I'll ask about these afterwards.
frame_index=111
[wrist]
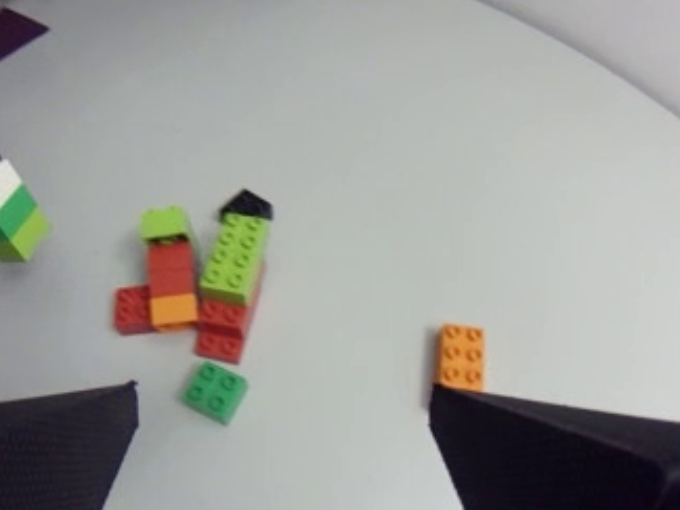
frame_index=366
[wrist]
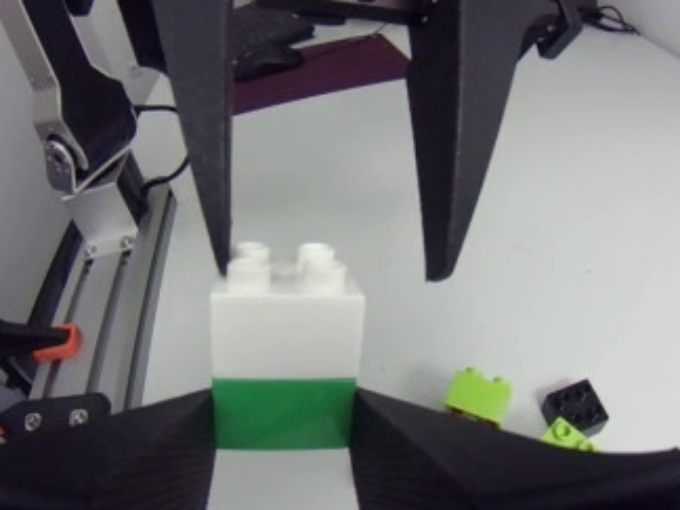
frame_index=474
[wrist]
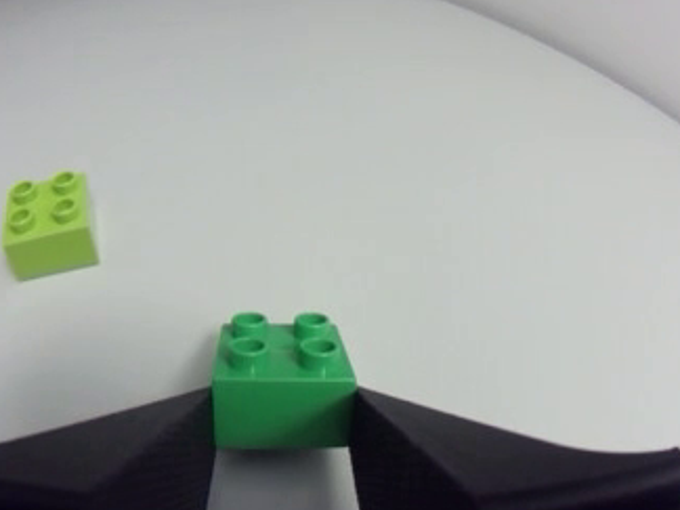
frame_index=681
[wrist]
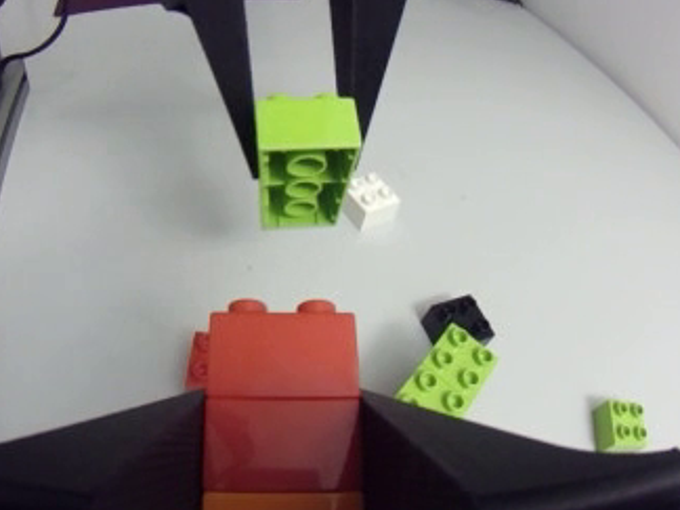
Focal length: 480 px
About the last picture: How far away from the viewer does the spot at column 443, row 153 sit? Approx. 42 cm
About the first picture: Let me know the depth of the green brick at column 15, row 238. Approx. 23 cm
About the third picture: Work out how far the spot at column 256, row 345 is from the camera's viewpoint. Approx. 11 cm
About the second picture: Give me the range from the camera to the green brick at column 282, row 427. Approx. 11 cm
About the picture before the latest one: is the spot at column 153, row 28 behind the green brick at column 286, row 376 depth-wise Yes
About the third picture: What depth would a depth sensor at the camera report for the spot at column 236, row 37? Approx. 31 cm
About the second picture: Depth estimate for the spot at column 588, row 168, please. Approx. 45 cm
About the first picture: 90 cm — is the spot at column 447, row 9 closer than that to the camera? Yes
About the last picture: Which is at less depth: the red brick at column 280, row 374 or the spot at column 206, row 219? The red brick at column 280, row 374
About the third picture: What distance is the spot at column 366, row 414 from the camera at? Approx. 9 cm
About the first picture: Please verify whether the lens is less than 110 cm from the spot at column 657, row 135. Yes
